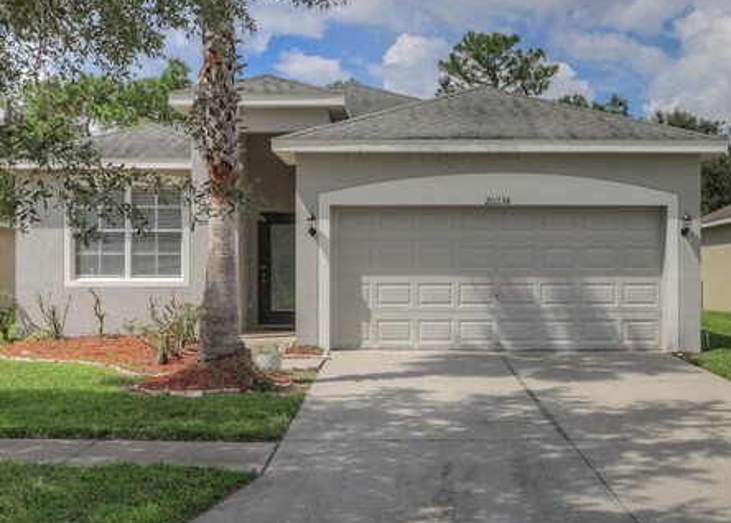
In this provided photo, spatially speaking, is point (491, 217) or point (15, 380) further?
point (491, 217)

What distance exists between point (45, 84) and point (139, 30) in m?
0.89

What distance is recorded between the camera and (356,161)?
12.5 metres

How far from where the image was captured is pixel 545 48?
1396 inches

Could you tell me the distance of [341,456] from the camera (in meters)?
6.61

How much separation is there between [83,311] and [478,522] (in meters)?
11.4

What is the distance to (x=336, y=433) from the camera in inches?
291

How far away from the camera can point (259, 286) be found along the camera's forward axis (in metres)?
15.9

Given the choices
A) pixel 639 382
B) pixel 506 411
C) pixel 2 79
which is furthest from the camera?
pixel 639 382

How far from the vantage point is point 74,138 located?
5803 millimetres

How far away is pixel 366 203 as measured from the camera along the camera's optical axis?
1248 cm

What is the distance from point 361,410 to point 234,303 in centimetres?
256

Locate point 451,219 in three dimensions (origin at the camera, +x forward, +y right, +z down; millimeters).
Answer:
(12635, 1407, -686)

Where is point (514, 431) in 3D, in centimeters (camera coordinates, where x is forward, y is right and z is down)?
(741, 141, 161)

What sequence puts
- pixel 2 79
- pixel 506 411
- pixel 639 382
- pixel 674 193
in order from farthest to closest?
pixel 674 193
pixel 639 382
pixel 506 411
pixel 2 79

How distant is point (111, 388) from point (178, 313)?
11.7ft

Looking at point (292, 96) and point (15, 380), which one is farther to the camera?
point (292, 96)

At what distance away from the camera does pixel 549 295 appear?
41.1ft

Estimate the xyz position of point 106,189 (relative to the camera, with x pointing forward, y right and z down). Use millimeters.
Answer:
(5729, -1911, -529)

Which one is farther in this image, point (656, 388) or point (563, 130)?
point (563, 130)

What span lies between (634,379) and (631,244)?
9.99 ft

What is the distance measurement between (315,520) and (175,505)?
0.93 m

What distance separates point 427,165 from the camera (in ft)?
40.9
